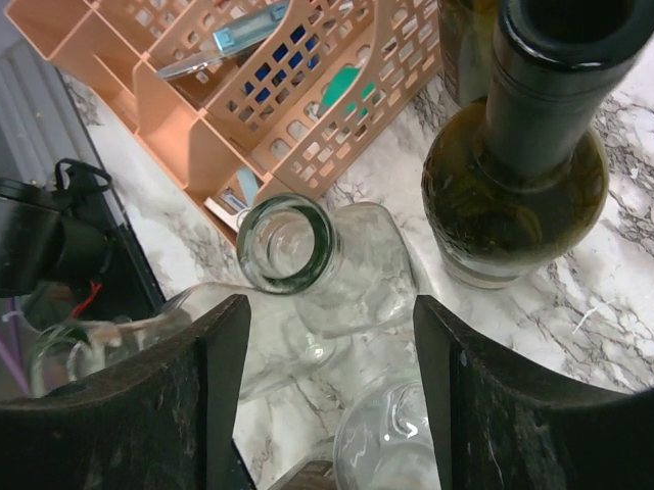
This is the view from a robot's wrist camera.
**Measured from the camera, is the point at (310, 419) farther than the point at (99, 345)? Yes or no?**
Yes

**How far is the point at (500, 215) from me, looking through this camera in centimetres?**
15.9 centimetres

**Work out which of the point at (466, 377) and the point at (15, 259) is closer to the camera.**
The point at (466, 377)

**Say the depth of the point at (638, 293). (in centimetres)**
31.8 centimetres

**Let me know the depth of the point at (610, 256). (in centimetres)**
32.7 centimetres

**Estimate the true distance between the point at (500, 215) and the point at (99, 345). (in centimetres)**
14.8 centimetres

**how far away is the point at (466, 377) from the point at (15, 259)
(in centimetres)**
35.8 centimetres

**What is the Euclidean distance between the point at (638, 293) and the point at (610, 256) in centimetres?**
3.3 centimetres

